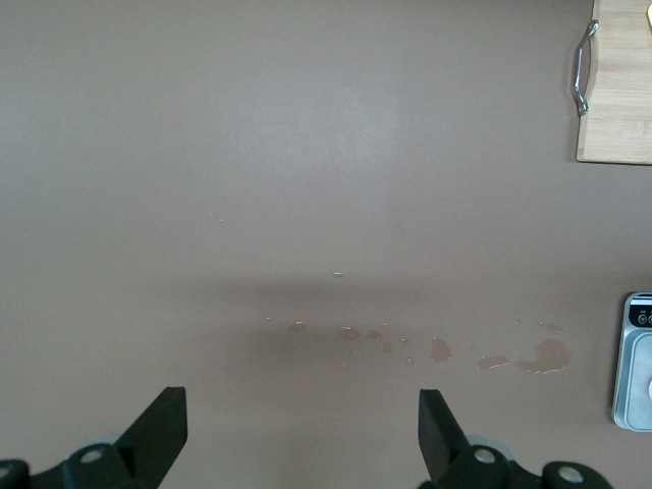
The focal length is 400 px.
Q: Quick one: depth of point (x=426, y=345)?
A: 57.1cm
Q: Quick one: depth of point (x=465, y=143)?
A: 53.2cm
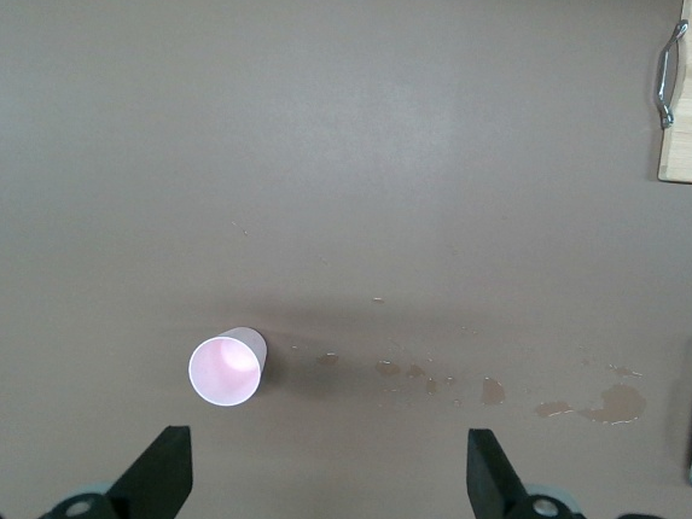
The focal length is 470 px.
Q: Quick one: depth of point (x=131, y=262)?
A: 57.6cm
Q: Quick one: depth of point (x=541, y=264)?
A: 55.6cm
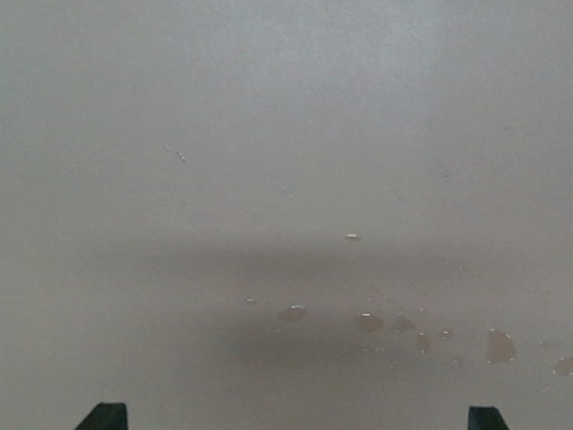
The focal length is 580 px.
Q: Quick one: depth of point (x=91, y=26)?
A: 54.3cm
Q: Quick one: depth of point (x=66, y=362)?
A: 60.0cm
